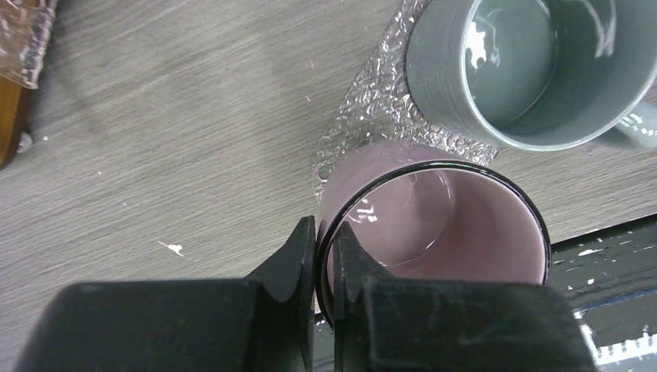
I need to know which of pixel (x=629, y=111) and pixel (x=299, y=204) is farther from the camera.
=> Pixel (x=299, y=204).
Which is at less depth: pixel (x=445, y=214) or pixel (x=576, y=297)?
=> Pixel (x=445, y=214).
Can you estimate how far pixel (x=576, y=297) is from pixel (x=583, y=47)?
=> 208 mm.
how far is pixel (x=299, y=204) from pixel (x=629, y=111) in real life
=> 202 mm.
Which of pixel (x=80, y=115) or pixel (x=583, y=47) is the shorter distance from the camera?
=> Pixel (x=583, y=47).
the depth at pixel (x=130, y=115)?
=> 246 mm.
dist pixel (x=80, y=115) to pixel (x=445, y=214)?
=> 268 mm.
